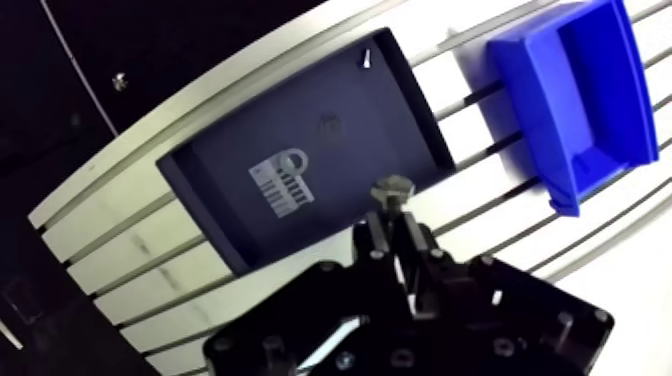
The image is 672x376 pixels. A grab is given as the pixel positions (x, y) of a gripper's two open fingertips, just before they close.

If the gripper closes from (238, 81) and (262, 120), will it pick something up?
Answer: Yes

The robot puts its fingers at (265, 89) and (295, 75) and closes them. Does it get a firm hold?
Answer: No

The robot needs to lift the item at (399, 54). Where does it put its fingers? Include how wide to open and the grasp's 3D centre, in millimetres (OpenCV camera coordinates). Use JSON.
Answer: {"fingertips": [[257, 78], [273, 105]], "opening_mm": 25, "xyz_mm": [-43, -77, 287]}

